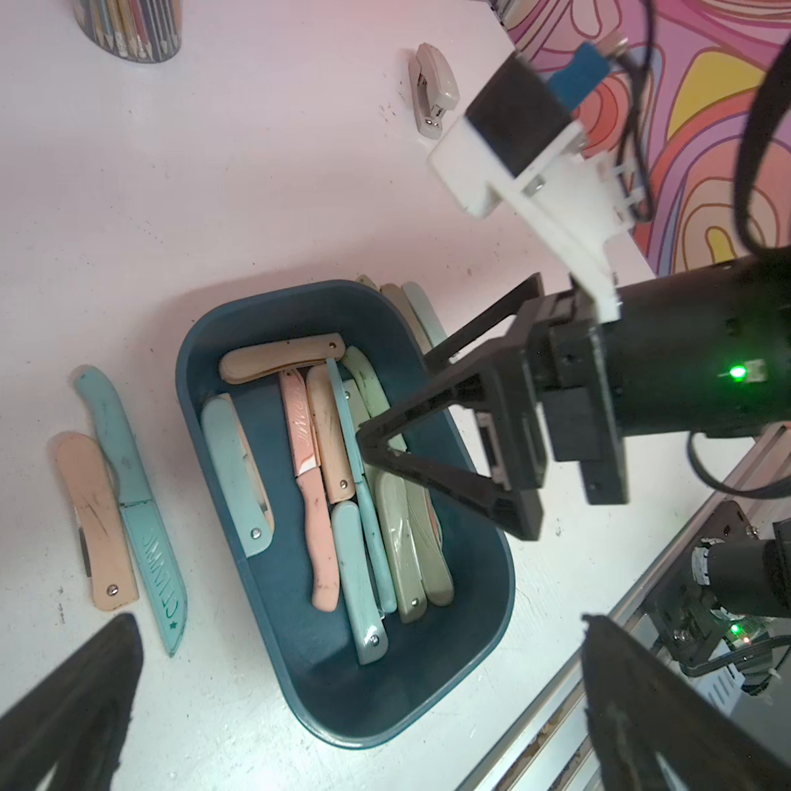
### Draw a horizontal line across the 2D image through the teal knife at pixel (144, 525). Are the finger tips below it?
Yes

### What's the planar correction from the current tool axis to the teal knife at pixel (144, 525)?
4.9 inches left; 3.8 inches down

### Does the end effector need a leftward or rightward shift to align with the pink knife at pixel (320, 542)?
Left

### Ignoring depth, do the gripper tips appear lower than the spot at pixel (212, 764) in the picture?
No

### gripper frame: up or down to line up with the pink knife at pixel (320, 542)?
Down

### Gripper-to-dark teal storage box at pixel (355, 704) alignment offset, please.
0.0 inches right; 6.6 inches down

